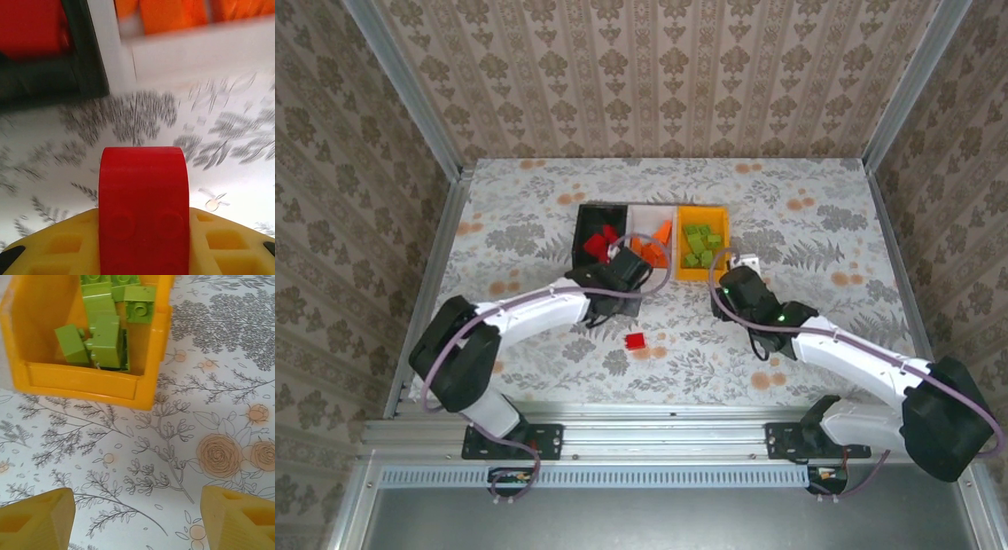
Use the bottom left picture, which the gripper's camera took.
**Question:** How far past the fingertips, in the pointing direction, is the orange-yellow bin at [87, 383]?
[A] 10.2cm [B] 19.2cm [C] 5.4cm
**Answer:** [A]

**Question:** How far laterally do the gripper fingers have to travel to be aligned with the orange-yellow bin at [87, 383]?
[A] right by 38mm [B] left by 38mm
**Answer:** [B]

